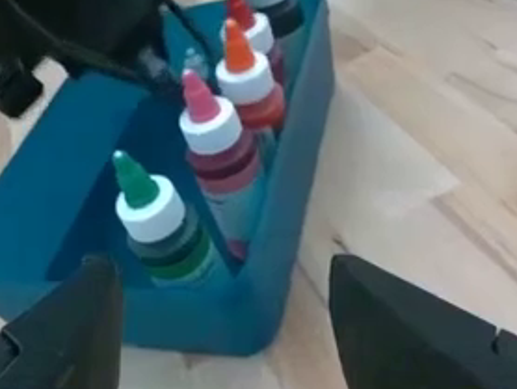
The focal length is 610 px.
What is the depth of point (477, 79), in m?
0.381
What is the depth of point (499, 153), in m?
0.331
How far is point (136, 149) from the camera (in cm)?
46.6
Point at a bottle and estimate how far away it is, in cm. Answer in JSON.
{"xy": [170, 241], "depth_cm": 26.2}
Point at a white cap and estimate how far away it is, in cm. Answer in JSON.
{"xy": [211, 134], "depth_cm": 26.8}
